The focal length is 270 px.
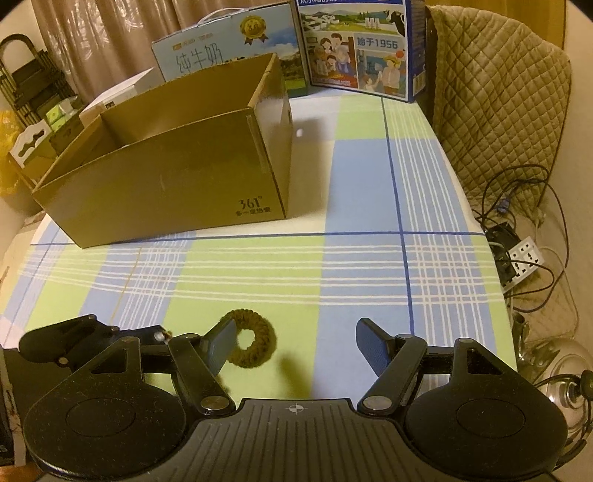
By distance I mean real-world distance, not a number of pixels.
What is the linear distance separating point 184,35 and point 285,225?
0.424 m

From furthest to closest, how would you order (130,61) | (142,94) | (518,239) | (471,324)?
(130,61) → (518,239) → (142,94) → (471,324)

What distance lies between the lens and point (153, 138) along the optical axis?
20.0 centimetres

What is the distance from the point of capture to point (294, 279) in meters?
0.245

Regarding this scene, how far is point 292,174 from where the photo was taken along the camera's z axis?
1.093ft

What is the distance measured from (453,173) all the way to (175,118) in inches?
16.62

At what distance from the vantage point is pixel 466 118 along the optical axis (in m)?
0.458

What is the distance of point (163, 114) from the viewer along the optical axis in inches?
14.83

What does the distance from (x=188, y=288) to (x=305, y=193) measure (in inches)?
6.41

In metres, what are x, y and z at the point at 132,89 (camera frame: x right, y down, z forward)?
(-0.341, -0.349, 0.428)

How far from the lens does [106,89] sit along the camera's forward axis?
1.213 meters

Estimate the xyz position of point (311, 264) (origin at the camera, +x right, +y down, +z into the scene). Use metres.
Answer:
(0.014, 0.007, 0.251)

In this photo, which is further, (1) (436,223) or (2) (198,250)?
(2) (198,250)

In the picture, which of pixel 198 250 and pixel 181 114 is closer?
pixel 198 250

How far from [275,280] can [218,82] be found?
12.19 inches

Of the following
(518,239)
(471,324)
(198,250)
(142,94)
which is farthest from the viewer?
(518,239)

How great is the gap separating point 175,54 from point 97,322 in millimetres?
483

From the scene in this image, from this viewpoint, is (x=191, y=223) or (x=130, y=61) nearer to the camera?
(x=191, y=223)

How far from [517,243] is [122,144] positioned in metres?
0.875

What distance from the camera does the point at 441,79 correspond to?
419mm

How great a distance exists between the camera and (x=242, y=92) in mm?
357

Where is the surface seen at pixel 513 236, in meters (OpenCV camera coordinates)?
(0.535, -0.049, 0.526)

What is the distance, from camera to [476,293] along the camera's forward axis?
0.659ft
